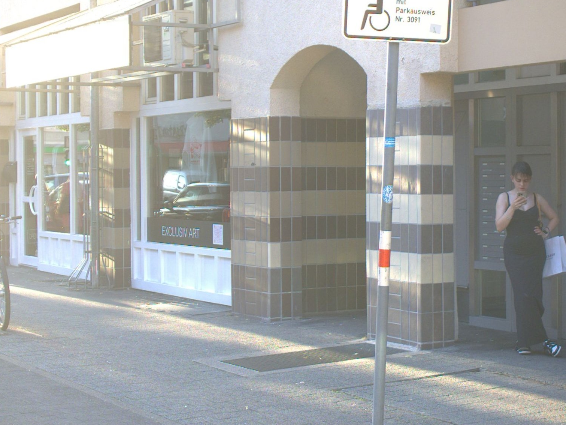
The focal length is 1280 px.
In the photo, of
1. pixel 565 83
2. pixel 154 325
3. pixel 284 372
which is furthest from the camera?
pixel 154 325

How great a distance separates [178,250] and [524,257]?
5972 millimetres

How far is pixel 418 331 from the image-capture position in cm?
1077

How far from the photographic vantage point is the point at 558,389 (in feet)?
29.7

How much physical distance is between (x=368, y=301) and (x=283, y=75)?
263cm

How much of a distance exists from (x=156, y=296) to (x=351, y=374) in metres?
6.35

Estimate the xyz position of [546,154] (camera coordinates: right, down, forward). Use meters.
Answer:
(2.34, -0.51, 11.42)

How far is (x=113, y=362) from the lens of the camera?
1083 cm

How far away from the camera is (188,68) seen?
45.2ft

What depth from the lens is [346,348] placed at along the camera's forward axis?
445 inches

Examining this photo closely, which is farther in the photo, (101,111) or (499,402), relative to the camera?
(101,111)

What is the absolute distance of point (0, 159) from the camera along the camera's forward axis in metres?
20.7

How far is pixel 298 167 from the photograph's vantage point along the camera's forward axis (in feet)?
42.1

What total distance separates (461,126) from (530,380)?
2.41 metres

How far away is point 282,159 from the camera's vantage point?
1275 cm

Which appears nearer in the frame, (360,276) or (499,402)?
(499,402)

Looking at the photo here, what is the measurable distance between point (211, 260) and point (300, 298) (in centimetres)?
215

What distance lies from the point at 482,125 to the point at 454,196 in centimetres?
173

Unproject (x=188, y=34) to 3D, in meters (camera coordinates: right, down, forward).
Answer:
(-1.02, -1.90, 13.75)

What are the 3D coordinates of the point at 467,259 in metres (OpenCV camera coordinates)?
(1.65, 0.41, 11.51)

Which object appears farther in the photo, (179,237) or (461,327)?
(179,237)

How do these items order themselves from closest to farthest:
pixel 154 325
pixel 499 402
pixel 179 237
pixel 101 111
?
pixel 499 402, pixel 154 325, pixel 179 237, pixel 101 111

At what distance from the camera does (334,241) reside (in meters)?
13.4
